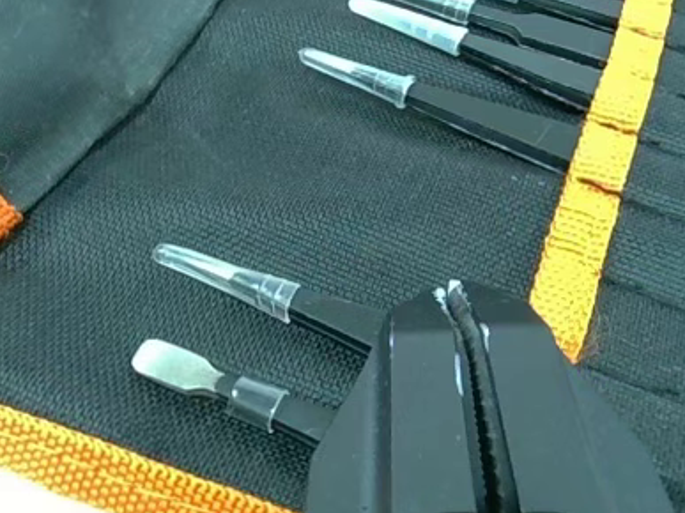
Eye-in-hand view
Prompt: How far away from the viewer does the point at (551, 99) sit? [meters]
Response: Close to 0.121 m.

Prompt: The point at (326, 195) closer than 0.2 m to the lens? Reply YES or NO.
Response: YES

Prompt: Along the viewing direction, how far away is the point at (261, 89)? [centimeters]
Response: The point at (261, 89) sits about 12.7 cm away.

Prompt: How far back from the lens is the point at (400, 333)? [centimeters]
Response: Depth: 8.0 cm.

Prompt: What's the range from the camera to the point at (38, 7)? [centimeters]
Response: The depth is 12.4 cm.

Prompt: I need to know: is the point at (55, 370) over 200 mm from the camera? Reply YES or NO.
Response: NO

